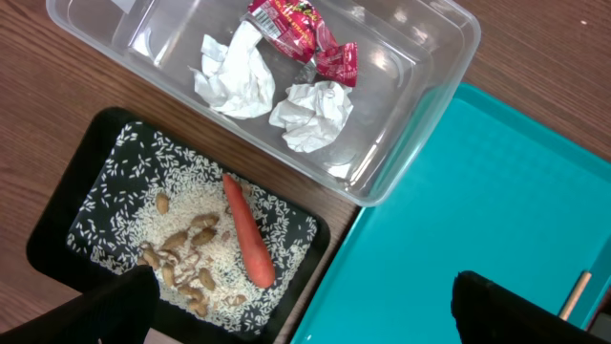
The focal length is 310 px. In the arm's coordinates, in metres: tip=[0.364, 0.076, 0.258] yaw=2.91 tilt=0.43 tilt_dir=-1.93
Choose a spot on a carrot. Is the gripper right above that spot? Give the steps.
Carrot: at (258, 259)
Going straight down, the gripper lands at: (292, 195)
Gap right in the picture: about -0.036 m
Gap up in the picture: about -0.064 m
Picture right, in the arm's axes = (cos(yaw), sin(yaw)) = (cos(2.91), sin(2.91)) = (-0.973, 0.230)
Picture up, in the arm's axes = (-sin(yaw), cos(yaw)) = (-0.230, -0.973)
Move = gap right * picture right + gap up * picture up = -0.036 * (-0.973, 0.230) + (-0.064) * (-0.230, -0.973) = (0.050, 0.054) m
Goal = tip + move = (0.364, 0.076) + (0.050, 0.054) = (0.414, 0.130) m
Distance to move = sqrt(0.050^2 + 0.054^2) = 0.074 m
Lined up (within 0.02 m)? 0.074 >= 0.02, so no
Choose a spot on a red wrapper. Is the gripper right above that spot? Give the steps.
Red wrapper: at (287, 19)
Going straight down, the gripper lands at: (292, 195)
Gap right in the picture: about -0.007 m
Gap up in the picture: about 0.184 m
Picture right, in the arm's axes = (cos(yaw), sin(yaw)) = (cos(2.91), sin(2.91)) = (-0.973, 0.230)
Picture up, in the arm's axes = (-sin(yaw), cos(yaw)) = (-0.230, -0.973)
Move = gap right * picture right + gap up * picture up = -0.007 * (-0.973, 0.230) + 0.184 * (-0.230, -0.973) = (-0.036, -0.181) m
Goal = tip + move = (0.364, 0.076) + (-0.036, -0.181) = (0.328, -0.105) m
Distance to move = sqrt((-0.036)^2 + (-0.181)^2) = 0.185 m
Lined up (within 0.02 m)? 0.185 >= 0.02, so no
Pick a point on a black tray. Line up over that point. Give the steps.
Black tray: at (64, 266)
Going straight down, the gripper lands at: (292, 195)
Gap right in the picture: about -0.255 m
Gap up in the picture: about -0.079 m
Picture right, in the arm's axes = (cos(yaw), sin(yaw)) = (cos(2.91), sin(2.91)) = (-0.973, 0.230)
Picture up, in the arm's axes = (-sin(yaw), cos(yaw)) = (-0.230, -0.973)
Move = gap right * picture right + gap up * picture up = -0.255 * (-0.973, 0.230) + (-0.079) * (-0.230, -0.973) = (0.266, 0.018) m
Goal = tip + move = (0.364, 0.076) + (0.266, 0.018) = (0.630, 0.094) m
Distance to move = sqrt(0.266^2 + 0.018^2) = 0.267 m
Lined up already (within 0.02 m)? 0.267 >= 0.02, so no
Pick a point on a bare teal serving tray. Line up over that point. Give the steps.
Bare teal serving tray: at (495, 209)
Going straight down, the gripper lands at: (292, 195)
Gap right in the picture: about 0.241 m
Gap up in the picture: about -0.016 m
Picture right, in the arm's axes = (cos(yaw), sin(yaw)) = (cos(2.91), sin(2.91)) = (-0.973, 0.230)
Picture up, in the arm's axes = (-sin(yaw), cos(yaw)) = (-0.230, -0.973)
Move = gap right * picture right + gap up * picture up = 0.241 * (-0.973, 0.230) + (-0.016) * (-0.230, -0.973) = (-0.231, 0.071) m
Goal = tip + move = (0.364, 0.076) + (-0.231, 0.071) = (0.133, 0.147) m
Distance to move = sqrt((-0.231)^2 + 0.071^2) = 0.242 m
Lined up already (within 0.02 m)? 0.242 >= 0.02, so no
